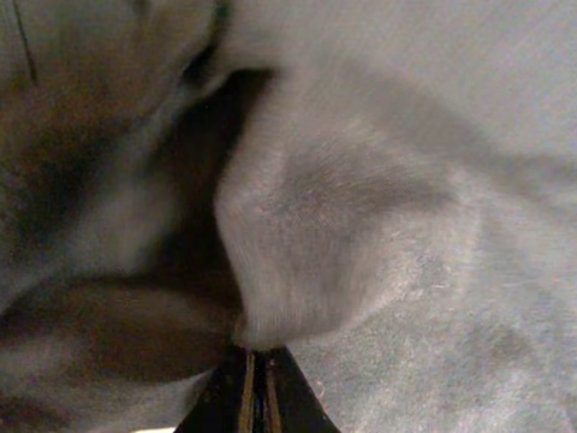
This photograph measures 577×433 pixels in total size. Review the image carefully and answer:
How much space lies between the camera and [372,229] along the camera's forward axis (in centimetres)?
13.4

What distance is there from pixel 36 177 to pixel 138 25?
0.155 ft

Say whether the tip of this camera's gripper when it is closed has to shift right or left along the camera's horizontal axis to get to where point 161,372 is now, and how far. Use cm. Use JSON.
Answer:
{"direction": "left", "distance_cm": 2.8}

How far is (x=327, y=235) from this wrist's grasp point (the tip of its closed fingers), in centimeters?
4.8

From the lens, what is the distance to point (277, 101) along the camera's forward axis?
11.3cm

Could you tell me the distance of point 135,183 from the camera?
107 mm

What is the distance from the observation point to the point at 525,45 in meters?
0.14

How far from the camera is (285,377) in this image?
71 mm

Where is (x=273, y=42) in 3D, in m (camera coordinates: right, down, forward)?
(-0.004, -0.049, 0.109)

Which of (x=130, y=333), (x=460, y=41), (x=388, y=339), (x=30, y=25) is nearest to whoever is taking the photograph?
(x=30, y=25)

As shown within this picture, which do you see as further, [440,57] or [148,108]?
[440,57]

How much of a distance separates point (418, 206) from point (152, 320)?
94 mm

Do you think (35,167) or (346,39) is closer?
(35,167)

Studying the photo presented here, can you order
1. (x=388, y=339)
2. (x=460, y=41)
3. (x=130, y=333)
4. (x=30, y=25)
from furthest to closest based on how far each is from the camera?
(x=388, y=339) > (x=460, y=41) > (x=130, y=333) > (x=30, y=25)

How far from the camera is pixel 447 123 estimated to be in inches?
5.51

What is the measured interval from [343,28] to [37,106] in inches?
3.41

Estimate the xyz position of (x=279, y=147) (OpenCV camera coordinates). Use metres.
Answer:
(-0.003, -0.020, 0.116)

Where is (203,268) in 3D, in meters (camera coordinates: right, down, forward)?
(-0.026, 0.016, 0.117)

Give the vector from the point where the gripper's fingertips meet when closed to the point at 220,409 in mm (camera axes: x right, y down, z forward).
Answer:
(-3, -4, -36)

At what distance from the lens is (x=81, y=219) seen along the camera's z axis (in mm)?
105

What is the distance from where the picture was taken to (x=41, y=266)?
0.344 feet

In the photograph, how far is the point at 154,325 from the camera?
0.11 meters

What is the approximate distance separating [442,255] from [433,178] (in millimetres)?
29

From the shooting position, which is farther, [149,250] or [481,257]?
[481,257]

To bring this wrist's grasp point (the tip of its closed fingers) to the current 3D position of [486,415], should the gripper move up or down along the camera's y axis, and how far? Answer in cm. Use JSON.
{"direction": "down", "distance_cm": 5.4}

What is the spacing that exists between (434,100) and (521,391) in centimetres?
13.8

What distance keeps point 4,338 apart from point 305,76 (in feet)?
0.38
